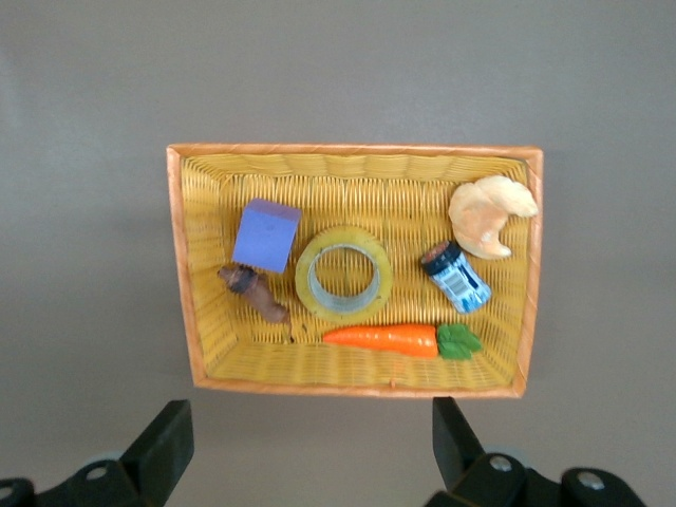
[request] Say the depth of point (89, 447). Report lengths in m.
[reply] 0.57 m.
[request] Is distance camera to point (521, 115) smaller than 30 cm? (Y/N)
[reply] N.
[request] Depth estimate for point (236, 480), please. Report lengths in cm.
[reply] 58 cm.
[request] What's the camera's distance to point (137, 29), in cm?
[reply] 46 cm.
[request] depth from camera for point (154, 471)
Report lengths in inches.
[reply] 5 in.
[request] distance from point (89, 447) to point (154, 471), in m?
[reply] 0.58 m.
